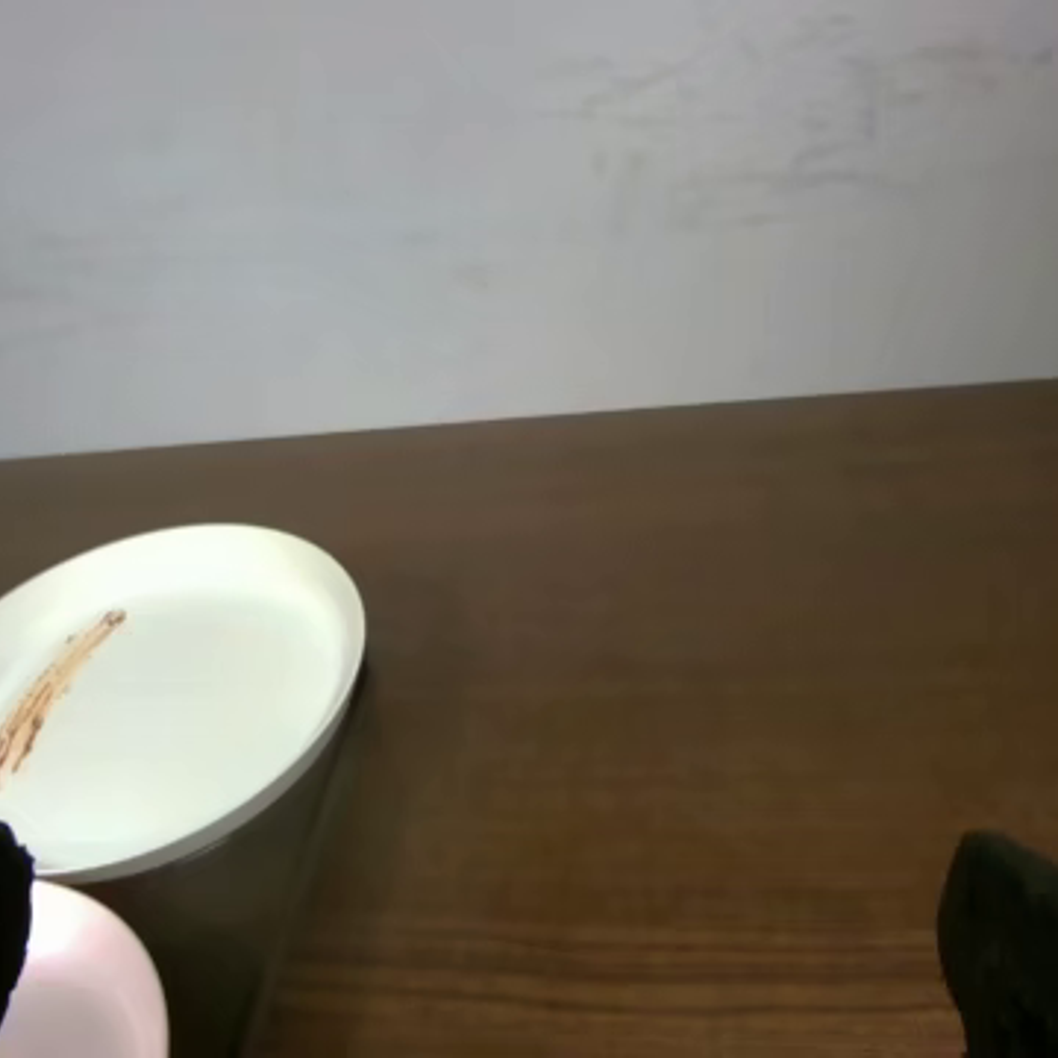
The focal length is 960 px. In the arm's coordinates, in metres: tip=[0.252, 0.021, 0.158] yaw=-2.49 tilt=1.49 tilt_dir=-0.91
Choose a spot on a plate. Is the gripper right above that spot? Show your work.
Plate: pixel (119, 715)
Where the gripper would land: below the image
Offset right in the image ≈ -0.173 m
Offset up in the image ≈ 0.238 m
Image right, in the arm's axes = (cos(yaw), sin(yaw)) = (cos(-2.49), sin(-2.49)) = (-0.795, -0.606)
Image up, in the arm's axes = (-sin(yaw), cos(yaw)) = (0.606, -0.795)
Move = offset right × image right + offset up × image up = -0.173 × (-0.795, -0.606) + 0.238 × (0.606, -0.795) = (0.282, -0.084) m
Target = tip + move = (0.252, 0.021) + (0.282, -0.084) = (0.534, -0.063) m
Length of the move = √(0.282² + (-0.084)²) = 0.294 m
Lined up (within 0.02 m)? 0.294 ≥ 0.02, so no
